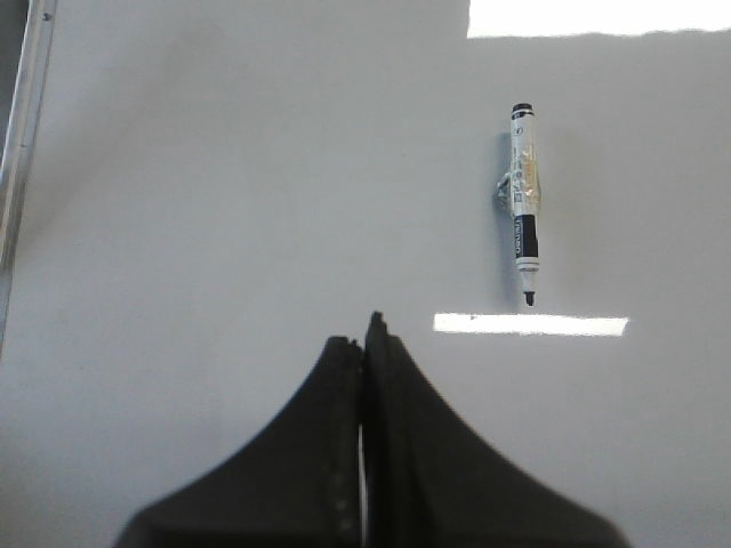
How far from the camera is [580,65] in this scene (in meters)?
0.41

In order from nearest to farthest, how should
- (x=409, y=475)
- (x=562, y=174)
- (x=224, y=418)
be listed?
(x=409, y=475) → (x=224, y=418) → (x=562, y=174)

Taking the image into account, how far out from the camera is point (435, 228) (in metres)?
0.39

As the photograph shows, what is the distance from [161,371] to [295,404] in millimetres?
318

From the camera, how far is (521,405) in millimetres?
365

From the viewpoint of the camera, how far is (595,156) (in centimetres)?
39.9

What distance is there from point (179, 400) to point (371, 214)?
0.18 meters

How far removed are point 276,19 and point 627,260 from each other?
0.31 m

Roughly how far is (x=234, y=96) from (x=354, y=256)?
0.501 feet

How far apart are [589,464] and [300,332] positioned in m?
0.20

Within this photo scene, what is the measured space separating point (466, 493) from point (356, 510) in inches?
0.54

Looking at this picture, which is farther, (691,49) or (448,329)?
(691,49)

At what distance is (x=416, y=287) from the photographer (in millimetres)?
384

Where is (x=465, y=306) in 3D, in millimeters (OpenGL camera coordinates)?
(67, -39, -380)

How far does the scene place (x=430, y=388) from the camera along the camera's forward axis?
0.10m

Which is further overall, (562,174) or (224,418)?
(562,174)

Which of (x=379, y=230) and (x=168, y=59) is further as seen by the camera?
(x=168, y=59)

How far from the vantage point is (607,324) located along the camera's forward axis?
1.223ft

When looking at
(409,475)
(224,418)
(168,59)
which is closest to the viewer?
(409,475)

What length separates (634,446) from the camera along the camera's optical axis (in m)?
0.36

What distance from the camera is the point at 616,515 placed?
350mm

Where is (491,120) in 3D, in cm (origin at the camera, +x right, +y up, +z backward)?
(9.1, 9.3, -40.9)

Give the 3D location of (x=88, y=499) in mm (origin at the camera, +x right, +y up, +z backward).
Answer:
(-178, -161, -363)
